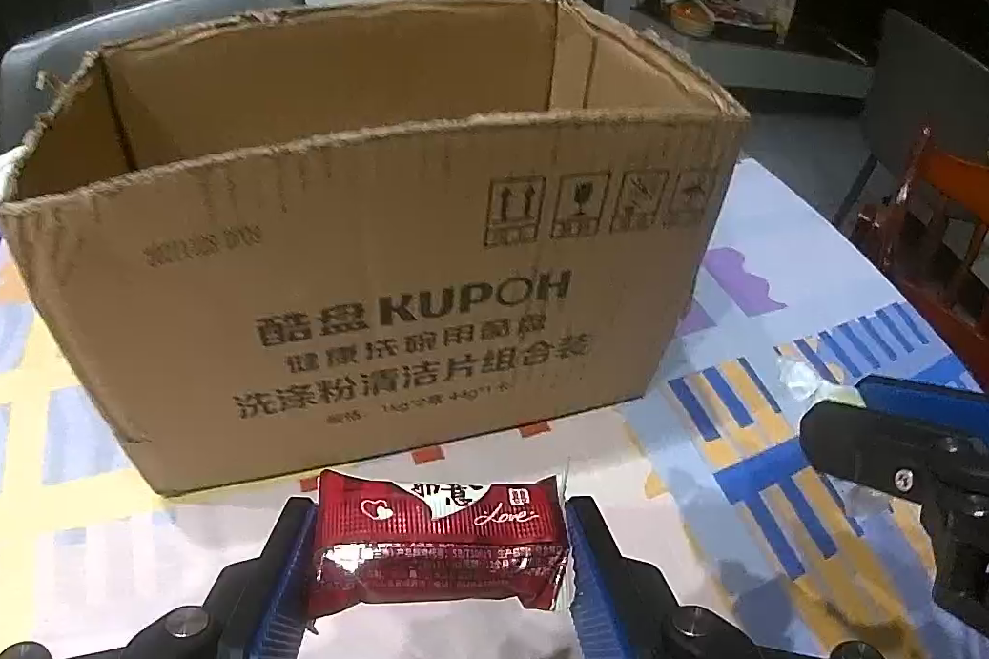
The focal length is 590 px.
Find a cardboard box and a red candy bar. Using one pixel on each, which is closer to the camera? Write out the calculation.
Cardboard box: pixel (310, 236), depth ≈ 15.4 cm
Red candy bar: pixel (384, 542), depth ≈ 10.4 cm
Compare the depths: 10.4 < 15.4
Closer: red candy bar
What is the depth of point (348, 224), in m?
0.154
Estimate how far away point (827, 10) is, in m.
2.037
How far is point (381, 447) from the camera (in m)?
0.245
